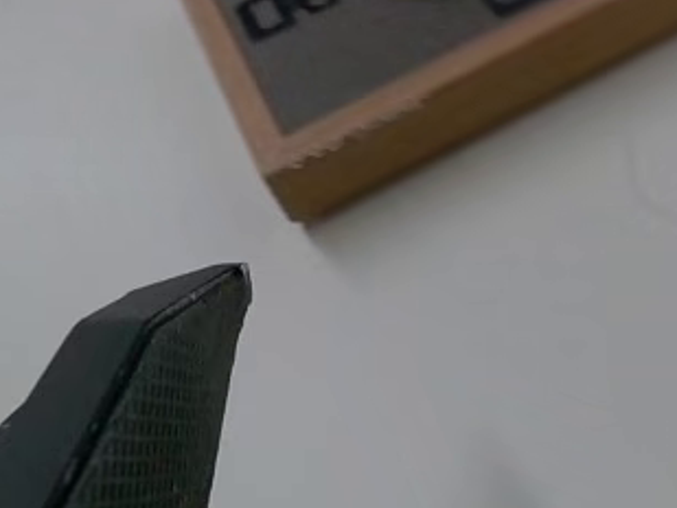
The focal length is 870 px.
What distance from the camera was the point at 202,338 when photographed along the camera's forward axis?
90 millimetres

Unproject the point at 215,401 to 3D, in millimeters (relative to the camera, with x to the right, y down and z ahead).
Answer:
(-13, 15, 95)

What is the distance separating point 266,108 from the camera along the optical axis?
0.725 ft

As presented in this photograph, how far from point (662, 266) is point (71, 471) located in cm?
15.3

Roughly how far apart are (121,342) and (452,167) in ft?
0.516

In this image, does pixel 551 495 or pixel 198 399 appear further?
pixel 551 495

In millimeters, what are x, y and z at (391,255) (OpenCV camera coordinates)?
(13, 0, 213)

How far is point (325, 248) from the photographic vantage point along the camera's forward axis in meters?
0.220

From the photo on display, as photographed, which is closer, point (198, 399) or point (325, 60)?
point (198, 399)

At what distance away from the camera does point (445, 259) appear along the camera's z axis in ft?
0.681

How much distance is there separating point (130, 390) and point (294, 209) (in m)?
0.148

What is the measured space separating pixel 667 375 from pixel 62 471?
138 millimetres

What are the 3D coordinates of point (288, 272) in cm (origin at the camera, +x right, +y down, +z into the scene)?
(-1.2, 0.4, 22.0)

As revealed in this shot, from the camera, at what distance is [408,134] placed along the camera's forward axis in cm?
21.3

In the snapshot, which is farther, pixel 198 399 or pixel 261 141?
pixel 261 141

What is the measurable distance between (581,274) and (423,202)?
0.047 m

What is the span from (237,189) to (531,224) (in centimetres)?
8.3

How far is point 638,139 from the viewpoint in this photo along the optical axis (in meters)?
0.209

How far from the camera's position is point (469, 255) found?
20.6 cm

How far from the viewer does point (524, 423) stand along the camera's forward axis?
176mm

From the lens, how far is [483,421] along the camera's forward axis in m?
0.179
